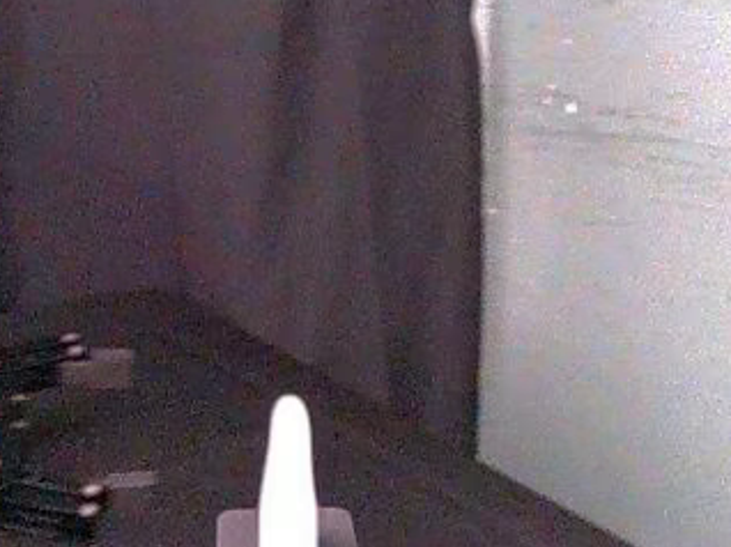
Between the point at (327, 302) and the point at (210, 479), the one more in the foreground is the point at (210, 479).
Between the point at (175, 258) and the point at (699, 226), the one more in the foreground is the point at (699, 226).
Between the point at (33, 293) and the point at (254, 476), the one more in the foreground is the point at (254, 476).
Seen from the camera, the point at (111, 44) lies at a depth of 81.2 cm.
